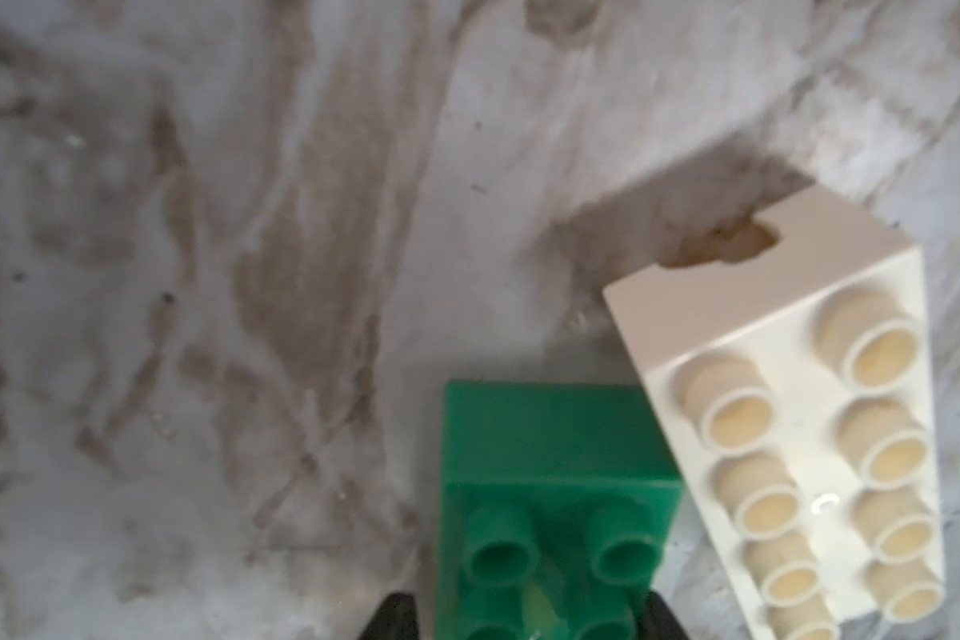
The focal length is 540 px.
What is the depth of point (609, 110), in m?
0.065
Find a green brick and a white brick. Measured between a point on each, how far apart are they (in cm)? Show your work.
Green brick: pixel (540, 480), depth ≈ 6.9 cm
White brick: pixel (804, 448), depth ≈ 6.8 cm
Offset across the image ≈ 3.4 cm
Depth offset = 6.9 − 6.8 = 0.1 cm
Distance = √(offset across the image² + depth offset²) = √(3.4² + 0.1²) = 3.4 cm
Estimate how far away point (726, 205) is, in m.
0.072
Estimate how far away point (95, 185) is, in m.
0.063
